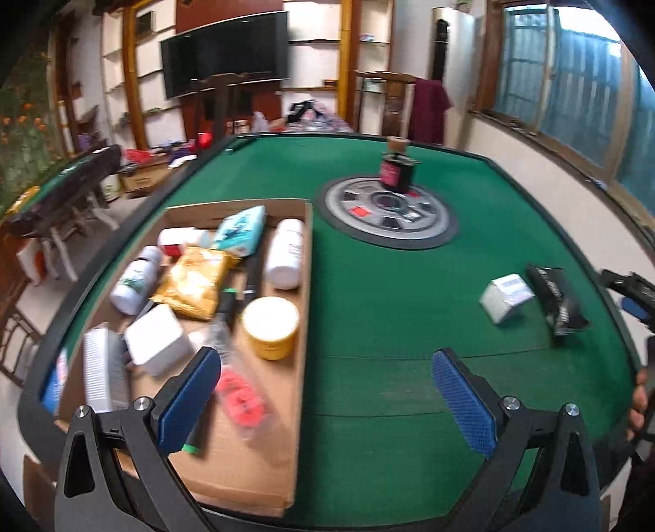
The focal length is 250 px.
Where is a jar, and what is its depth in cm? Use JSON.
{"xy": [270, 327], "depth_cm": 16.8}
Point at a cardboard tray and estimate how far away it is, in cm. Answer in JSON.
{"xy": [305, 287], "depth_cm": 19.7}
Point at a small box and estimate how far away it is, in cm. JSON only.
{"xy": [506, 297], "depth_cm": 19.8}
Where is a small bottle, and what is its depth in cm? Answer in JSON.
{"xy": [395, 168], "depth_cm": 36.7}
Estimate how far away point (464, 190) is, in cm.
44.2
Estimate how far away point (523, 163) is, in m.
1.091
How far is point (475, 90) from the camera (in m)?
1.344
